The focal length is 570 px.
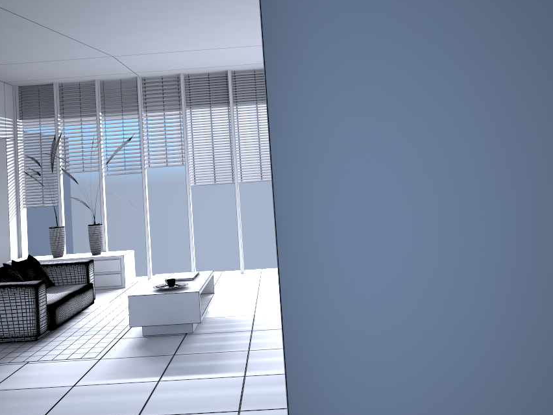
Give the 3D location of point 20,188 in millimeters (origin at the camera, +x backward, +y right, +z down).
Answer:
(-8564, -3880, -282)

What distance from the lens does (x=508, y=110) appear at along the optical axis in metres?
2.33

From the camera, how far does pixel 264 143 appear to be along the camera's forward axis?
8615 mm

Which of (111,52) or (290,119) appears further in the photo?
(111,52)

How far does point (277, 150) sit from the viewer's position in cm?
234

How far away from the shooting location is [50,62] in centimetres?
715

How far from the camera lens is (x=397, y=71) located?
2.33 meters

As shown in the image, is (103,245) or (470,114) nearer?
(470,114)

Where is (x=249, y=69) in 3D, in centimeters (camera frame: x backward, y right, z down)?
(-853, -41, -210)

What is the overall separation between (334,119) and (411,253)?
62cm

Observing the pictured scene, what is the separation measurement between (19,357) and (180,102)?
15.4ft

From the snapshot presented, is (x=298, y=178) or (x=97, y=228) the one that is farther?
(x=97, y=228)

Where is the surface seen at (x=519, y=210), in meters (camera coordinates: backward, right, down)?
(-2.35, 0.98, 0.01)

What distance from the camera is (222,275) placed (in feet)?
28.1

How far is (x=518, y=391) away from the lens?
239 cm

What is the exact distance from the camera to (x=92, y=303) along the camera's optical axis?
21.7 ft

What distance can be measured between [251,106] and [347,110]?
21.0 ft

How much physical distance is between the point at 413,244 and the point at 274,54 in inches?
37.8

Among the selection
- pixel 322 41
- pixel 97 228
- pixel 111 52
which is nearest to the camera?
pixel 322 41

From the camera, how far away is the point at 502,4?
2312mm

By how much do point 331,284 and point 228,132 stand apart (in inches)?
255

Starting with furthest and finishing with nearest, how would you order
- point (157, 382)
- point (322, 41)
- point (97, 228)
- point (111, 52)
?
1. point (97, 228)
2. point (111, 52)
3. point (157, 382)
4. point (322, 41)

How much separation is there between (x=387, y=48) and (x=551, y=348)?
4.46 ft
